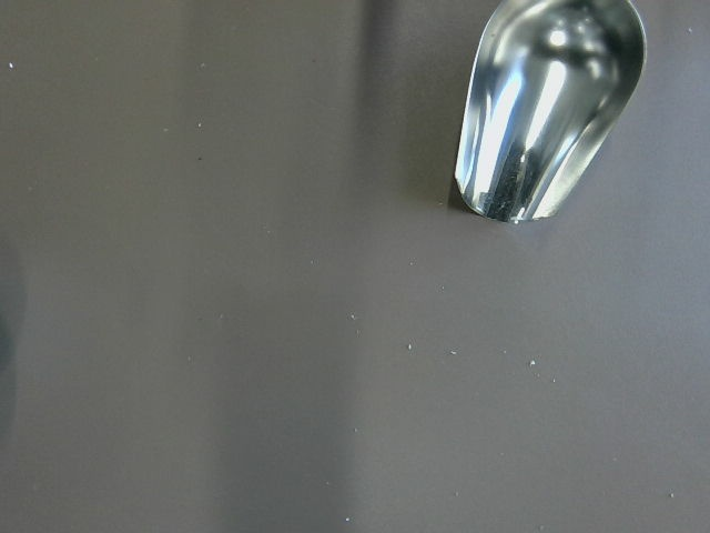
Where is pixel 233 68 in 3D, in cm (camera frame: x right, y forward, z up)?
(-8.5, 35.3, 13.5)

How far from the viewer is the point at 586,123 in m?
0.322

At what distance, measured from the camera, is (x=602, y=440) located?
33.0 cm

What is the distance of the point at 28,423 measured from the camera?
13.90 inches

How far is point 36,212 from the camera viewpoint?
1.175 ft

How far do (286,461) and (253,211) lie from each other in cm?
16.9

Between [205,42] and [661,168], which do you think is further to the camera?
[205,42]

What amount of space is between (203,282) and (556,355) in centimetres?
23.9

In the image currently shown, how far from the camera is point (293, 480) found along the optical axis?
341 mm

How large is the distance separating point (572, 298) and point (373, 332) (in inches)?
5.20

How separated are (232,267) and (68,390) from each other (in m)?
0.142

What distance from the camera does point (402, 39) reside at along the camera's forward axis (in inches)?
13.66

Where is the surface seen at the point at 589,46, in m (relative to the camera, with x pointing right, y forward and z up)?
(0.145, 0.319, 0.136)

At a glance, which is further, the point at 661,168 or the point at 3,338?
the point at 3,338

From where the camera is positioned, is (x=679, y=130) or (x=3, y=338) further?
(x=3, y=338)

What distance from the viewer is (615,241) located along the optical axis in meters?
0.334

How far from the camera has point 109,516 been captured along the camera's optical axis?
0.347m

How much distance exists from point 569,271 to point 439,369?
0.348 feet

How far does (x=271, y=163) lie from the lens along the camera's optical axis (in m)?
0.349

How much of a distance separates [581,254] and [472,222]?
74mm

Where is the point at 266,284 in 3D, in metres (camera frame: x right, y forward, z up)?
(-0.061, 0.346, -0.013)
